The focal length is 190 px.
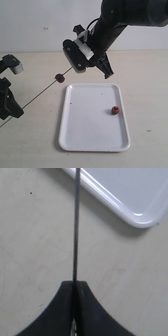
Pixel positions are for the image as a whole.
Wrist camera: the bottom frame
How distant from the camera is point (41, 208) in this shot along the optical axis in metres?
0.199

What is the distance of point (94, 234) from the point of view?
21.5 centimetres

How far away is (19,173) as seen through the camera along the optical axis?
0.635ft

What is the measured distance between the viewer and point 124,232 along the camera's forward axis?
0.224 meters

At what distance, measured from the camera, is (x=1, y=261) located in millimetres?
189

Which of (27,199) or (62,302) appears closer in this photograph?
(62,302)

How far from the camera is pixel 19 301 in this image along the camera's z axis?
0.195m

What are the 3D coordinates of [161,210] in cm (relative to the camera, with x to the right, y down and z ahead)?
(9.4, -5.1, 23.2)

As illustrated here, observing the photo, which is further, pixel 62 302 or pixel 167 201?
pixel 167 201

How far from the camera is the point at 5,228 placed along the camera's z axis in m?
0.190

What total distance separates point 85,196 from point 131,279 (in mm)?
111

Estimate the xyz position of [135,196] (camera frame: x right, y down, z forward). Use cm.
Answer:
(6.2, -6.7, 22.7)

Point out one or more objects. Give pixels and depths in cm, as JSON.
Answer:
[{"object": "metal skewer", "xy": [76, 238], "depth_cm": 21.0}]

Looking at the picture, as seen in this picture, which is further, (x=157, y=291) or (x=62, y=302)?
(x=157, y=291)

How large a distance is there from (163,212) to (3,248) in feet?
0.623

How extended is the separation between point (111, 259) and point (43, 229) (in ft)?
0.279

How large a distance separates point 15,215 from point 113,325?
16.1 cm

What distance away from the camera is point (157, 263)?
0.235 meters
